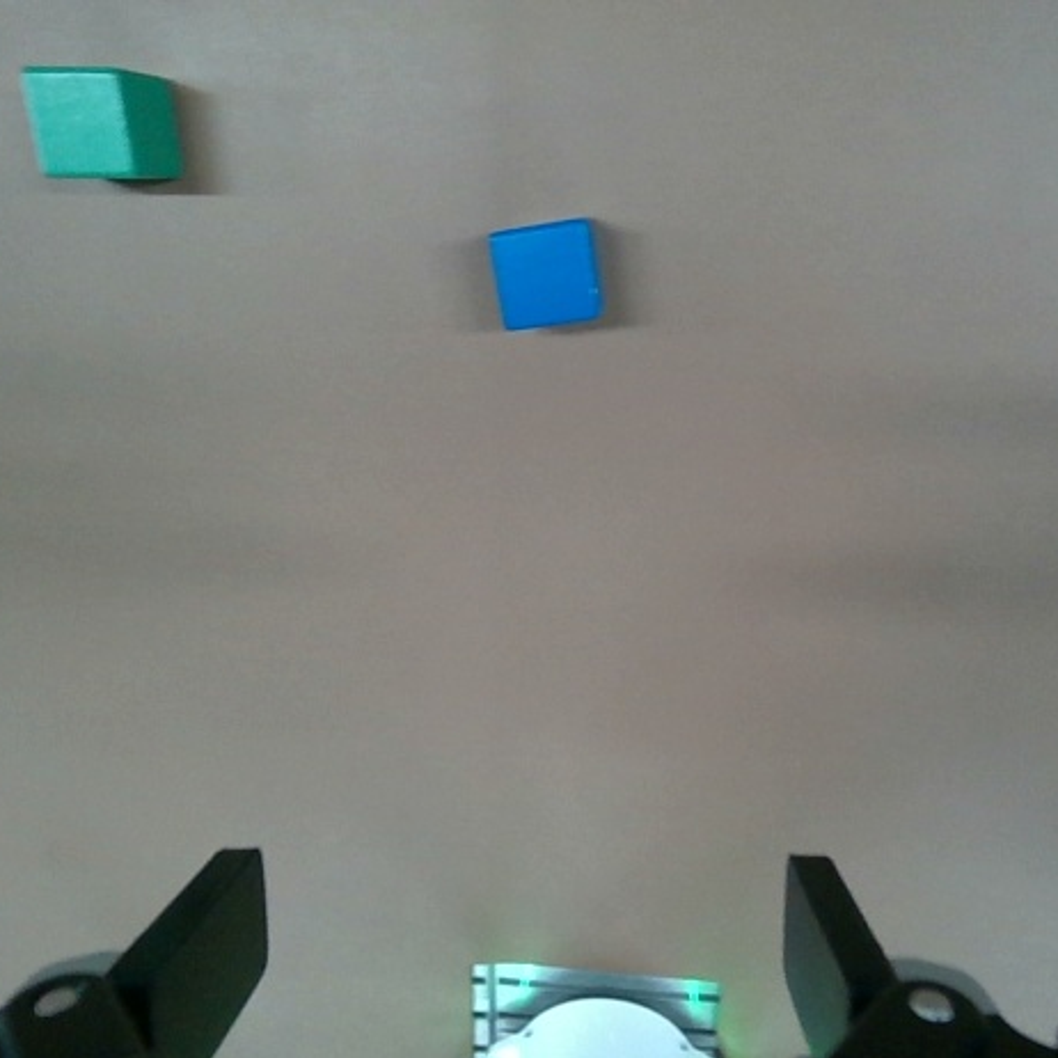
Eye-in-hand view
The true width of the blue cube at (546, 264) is 52 mm.
